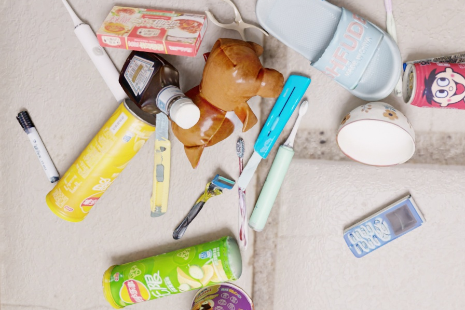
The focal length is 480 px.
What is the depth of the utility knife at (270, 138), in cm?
74.9
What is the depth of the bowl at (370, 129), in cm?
70.2
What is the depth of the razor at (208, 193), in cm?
78.2
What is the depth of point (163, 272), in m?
0.736
